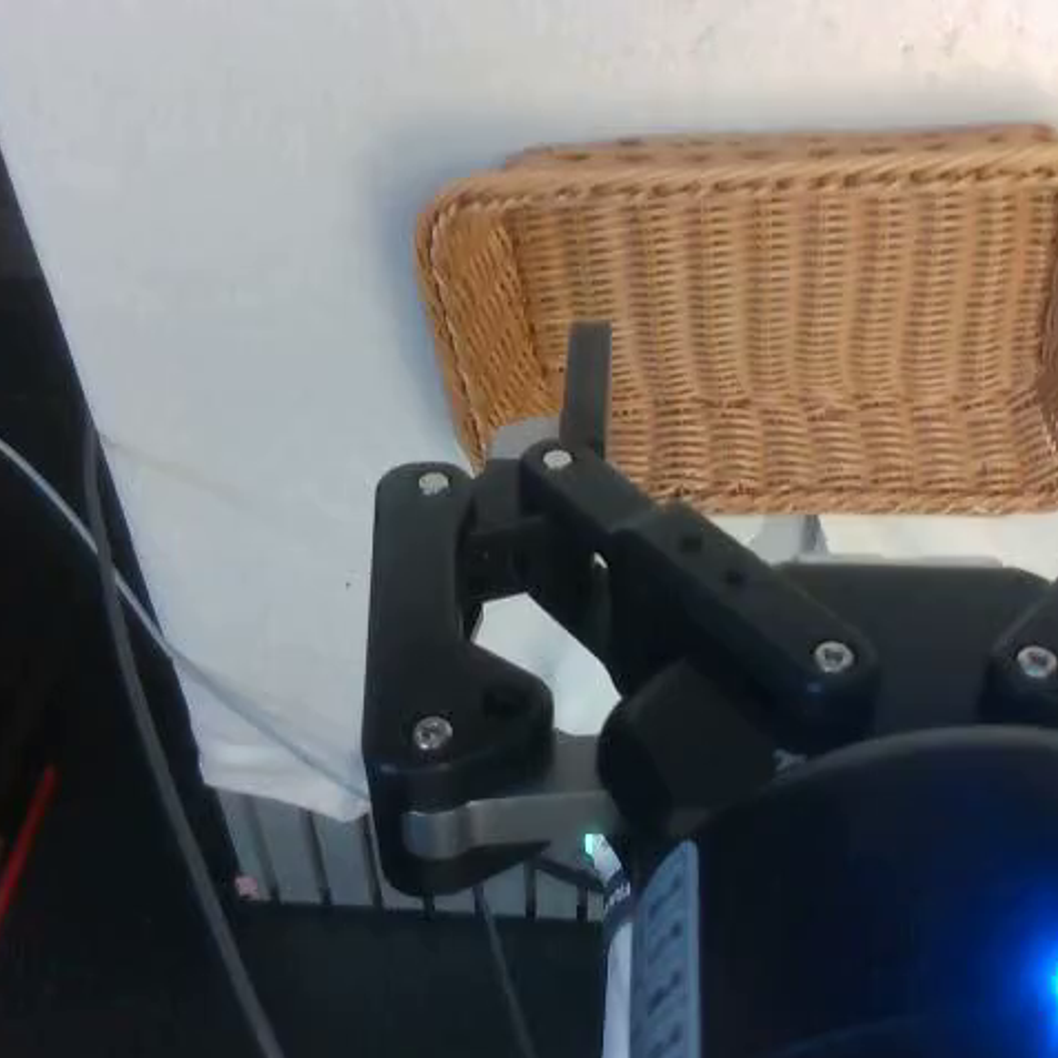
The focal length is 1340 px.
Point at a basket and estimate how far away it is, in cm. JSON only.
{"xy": [469, 287], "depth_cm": 57.0}
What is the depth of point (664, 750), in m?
0.133
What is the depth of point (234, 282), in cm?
63.7
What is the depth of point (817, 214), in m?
0.579
